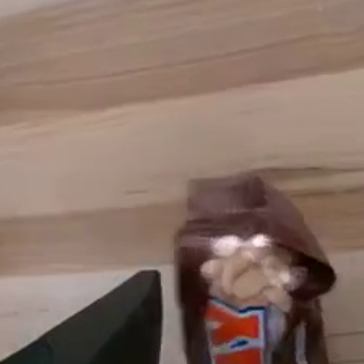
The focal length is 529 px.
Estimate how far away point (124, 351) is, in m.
0.079
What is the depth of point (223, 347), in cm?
10.1
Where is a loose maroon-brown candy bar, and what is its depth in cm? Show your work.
Position in the image: (256, 348)
Edges: (184, 336), (322, 332)
Apparent size = sqrt((322 - 184)^2 + (336 - 332)^2) = 138 px
Actual size ≈ 2.8 cm
Depth = focal length * actual size / apparent size = 529 * 2.8 / 138 = 10.7 cm
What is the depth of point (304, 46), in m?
0.131
